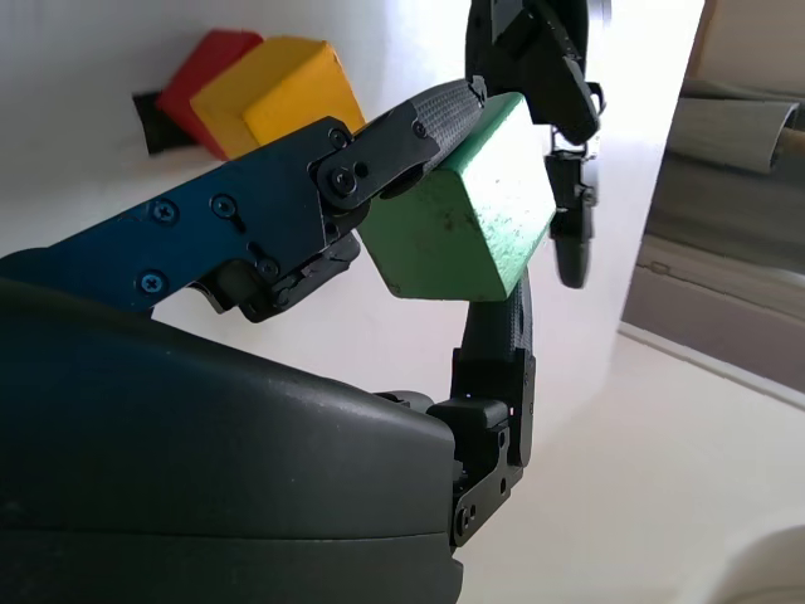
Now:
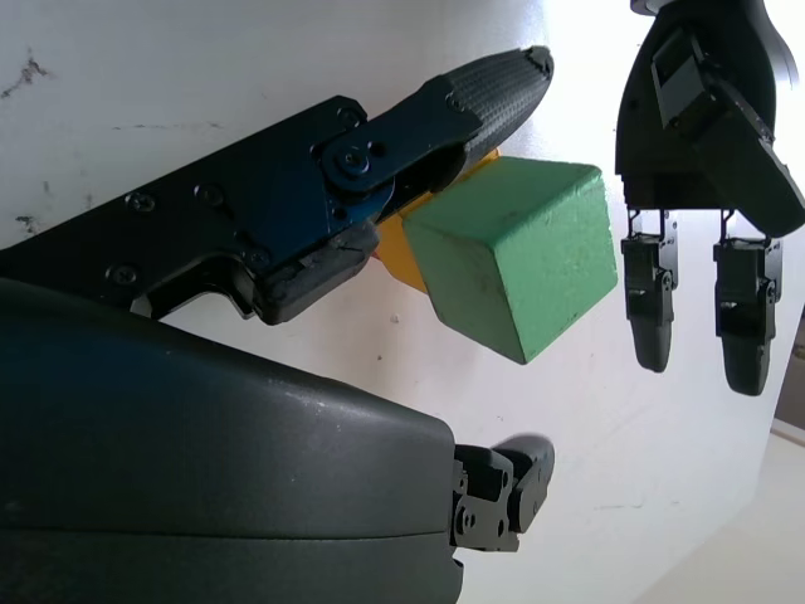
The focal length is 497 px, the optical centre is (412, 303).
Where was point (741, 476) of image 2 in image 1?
[589, 367]
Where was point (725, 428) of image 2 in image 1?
[575, 326]
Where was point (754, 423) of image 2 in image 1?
[600, 322]
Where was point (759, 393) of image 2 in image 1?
[582, 286]
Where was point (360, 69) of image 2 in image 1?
out of view
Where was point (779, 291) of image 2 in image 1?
[596, 197]
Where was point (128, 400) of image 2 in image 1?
on the gripper
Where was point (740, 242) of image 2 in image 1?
[566, 153]
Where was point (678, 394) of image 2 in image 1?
[535, 296]
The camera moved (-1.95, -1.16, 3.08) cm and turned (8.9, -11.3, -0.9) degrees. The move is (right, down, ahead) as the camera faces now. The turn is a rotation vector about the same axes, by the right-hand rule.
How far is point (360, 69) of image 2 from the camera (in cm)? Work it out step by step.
In image 1: out of view, so can't triangulate
Estimated depth ≈ 24.4 cm
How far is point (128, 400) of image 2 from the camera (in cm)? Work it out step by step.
In image 1: it moves with the camera, so can't triangulate
Estimated depth ≈ 5.2 cm
